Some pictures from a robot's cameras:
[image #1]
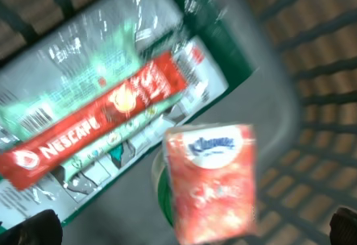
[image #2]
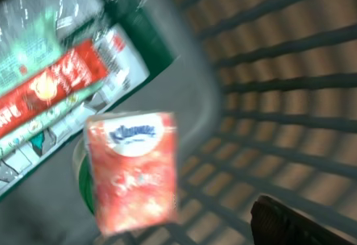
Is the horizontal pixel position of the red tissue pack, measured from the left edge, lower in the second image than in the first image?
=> yes
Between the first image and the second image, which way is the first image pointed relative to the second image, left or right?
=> left
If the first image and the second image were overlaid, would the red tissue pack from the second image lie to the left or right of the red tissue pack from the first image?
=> left
